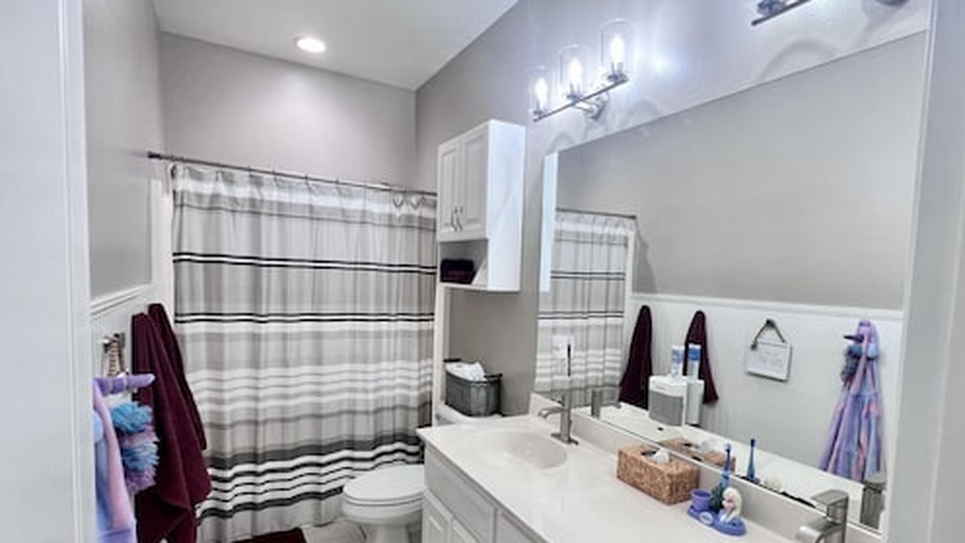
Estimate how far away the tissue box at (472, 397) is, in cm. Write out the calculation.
Edge pixels: (444, 395), (501, 395)
Physical size ≈ 28.6 cm
Apparent size = 501 − 444 = 57 px
Focal length ≈ 510 px
Distance from the camera = focal length × physical size / apparent size = 510 × 28.6 / 57 = 255.9 cm
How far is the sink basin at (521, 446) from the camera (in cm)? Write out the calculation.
Edge pixels: (476, 438), (567, 451)
Physical size ≈ 36.2 cm
Apparent size = √((567 − 476)² + (451 − 438)²) = 92 px
Distance from the camera = focal length × physical size / apparent size = 510 × 36.2 / 92 = 200.7 cm
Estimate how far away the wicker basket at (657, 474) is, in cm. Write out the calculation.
Edge pixels: (617, 451), (697, 487)
Physical size ≈ 25.5 cm
Apparent size = √((697 − 617)² + (487 − 451)²) = 88 px
Distance from the camera = focal length × physical size / apparent size = 510 × 25.5 / 88 = 147.8 cm
